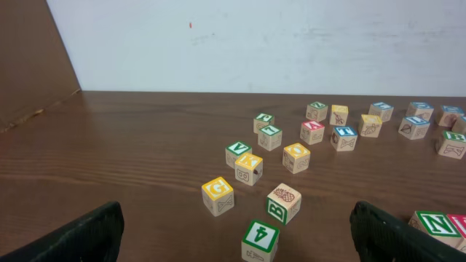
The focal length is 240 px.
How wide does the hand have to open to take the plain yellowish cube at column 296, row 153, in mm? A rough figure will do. approximately 38mm
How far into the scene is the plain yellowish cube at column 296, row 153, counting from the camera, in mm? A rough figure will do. approximately 344mm
